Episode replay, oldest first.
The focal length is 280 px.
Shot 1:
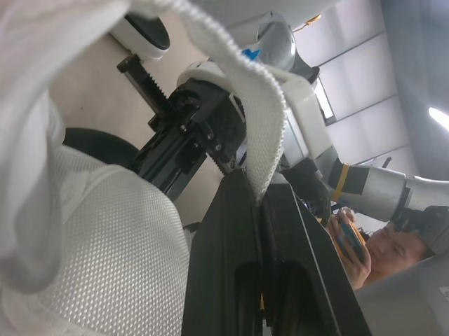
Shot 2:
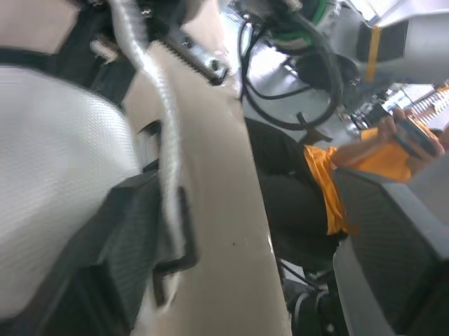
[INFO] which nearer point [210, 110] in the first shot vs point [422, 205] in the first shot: point [210, 110] in the first shot
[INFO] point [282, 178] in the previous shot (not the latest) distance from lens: 3.0 inches
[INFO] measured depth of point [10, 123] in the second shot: 3.1 inches
